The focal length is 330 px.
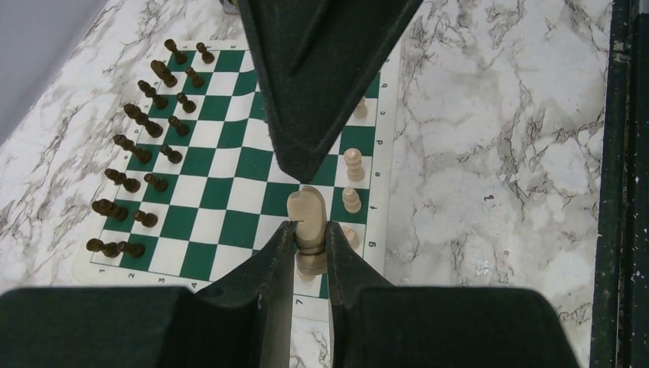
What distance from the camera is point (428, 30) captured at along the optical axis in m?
0.404

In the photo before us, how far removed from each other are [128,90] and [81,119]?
2.88 inches

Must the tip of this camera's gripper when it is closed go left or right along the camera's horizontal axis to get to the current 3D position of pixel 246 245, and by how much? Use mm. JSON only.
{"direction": "left", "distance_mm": 76}

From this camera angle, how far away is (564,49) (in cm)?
36.4

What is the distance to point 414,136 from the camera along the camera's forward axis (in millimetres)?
353

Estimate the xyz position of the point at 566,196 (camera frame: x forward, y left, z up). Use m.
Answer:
(0.305, -0.222, -0.008)

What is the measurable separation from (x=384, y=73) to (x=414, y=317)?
390mm

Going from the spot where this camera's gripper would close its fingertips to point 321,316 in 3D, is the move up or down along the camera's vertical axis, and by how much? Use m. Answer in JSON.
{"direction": "down", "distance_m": 0.098}

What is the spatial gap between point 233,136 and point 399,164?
195 mm

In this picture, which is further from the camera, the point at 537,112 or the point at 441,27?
the point at 441,27

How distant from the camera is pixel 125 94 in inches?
17.66

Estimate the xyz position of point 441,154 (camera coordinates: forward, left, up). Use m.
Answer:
(0.341, -0.117, 0.034)

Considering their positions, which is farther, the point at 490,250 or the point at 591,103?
the point at 591,103

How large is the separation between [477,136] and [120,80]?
47.1cm

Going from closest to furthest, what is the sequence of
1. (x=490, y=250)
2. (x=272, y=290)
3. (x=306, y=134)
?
(x=272, y=290) < (x=306, y=134) < (x=490, y=250)

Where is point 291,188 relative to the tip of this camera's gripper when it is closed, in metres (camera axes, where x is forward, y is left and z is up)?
(0.203, 0.031, 0.017)

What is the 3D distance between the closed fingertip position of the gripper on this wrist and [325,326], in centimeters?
18.2

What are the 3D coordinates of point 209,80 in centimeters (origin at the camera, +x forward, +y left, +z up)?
(43.0, 15.4, 13.9)

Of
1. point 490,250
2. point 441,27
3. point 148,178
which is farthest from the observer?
point 441,27

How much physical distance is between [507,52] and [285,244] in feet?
1.252

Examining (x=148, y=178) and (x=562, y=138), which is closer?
(x=562, y=138)

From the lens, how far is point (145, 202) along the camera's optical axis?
1.235 ft

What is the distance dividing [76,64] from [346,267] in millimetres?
586

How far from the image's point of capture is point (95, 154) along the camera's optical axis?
16.45 inches

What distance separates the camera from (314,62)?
10.8 cm

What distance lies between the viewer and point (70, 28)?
50.5 centimetres

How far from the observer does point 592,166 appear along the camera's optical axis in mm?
311
